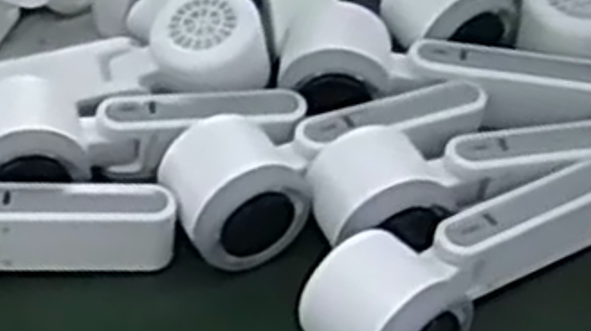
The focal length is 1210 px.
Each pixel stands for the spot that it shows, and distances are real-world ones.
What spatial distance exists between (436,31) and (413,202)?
5.05 inches

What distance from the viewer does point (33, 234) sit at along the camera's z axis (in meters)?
0.546

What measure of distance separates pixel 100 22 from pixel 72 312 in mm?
201

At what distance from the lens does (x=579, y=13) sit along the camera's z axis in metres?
0.650

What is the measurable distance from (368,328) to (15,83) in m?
0.224

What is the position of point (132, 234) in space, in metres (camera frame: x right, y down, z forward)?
(-0.075, 0.032, 0.554)

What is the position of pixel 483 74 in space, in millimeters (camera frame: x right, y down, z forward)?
(94, -46, 620)

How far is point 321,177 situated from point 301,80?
70 mm

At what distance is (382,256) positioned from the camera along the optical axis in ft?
1.703

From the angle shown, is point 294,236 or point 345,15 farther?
point 345,15

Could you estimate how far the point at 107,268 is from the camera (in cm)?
56.5

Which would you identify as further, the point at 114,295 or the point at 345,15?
the point at 345,15

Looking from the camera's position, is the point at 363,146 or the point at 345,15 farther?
the point at 345,15

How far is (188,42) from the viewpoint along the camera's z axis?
0.611m

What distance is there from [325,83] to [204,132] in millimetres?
76

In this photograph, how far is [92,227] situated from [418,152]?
0.158 meters

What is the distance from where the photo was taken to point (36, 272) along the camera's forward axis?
1.866 ft

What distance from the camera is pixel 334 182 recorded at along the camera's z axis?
1.830 feet

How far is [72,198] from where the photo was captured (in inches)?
21.75

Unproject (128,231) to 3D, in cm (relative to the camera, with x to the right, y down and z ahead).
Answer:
(-7.6, 3.0, 55.2)

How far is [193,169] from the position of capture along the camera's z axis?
56.4 cm
